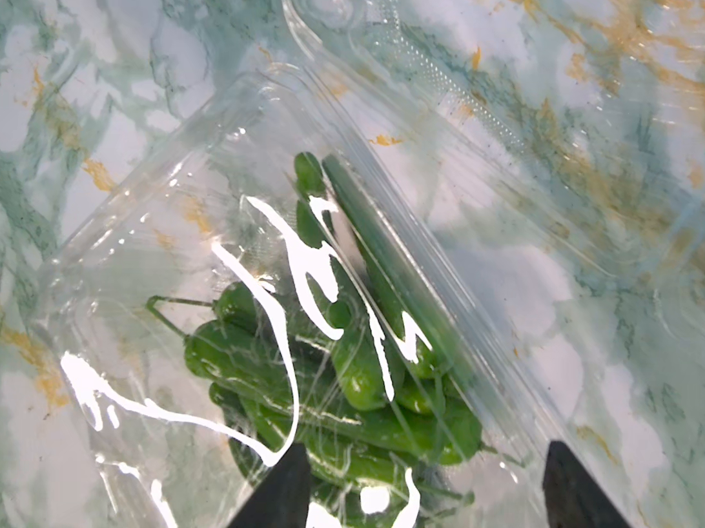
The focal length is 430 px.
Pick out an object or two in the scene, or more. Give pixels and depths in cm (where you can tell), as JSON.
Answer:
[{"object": "clear plastic container", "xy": [146, 269]}, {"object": "peppers", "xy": [362, 371], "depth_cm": 15.2}]

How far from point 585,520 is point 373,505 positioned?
118 millimetres

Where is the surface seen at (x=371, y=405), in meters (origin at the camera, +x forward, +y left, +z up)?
(0.150, -0.008, -0.044)

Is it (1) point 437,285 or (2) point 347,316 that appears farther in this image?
(1) point 437,285

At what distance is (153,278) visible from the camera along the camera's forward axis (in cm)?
23.2

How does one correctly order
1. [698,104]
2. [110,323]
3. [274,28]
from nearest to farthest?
1. [698,104]
2. [274,28]
3. [110,323]

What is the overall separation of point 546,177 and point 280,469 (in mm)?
140

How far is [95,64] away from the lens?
252mm

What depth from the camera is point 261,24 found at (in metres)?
0.215

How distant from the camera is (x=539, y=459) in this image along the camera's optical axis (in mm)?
167

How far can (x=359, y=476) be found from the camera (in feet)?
0.536

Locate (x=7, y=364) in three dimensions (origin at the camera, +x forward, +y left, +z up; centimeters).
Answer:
(26.4, 18.1, -4.8)

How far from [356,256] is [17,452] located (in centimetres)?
21.7

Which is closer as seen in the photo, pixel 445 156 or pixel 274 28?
pixel 445 156

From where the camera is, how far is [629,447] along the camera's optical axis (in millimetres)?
155

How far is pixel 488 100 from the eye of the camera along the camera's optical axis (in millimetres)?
175

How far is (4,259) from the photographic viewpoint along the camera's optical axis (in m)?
0.268

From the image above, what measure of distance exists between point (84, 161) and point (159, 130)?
0.049 metres
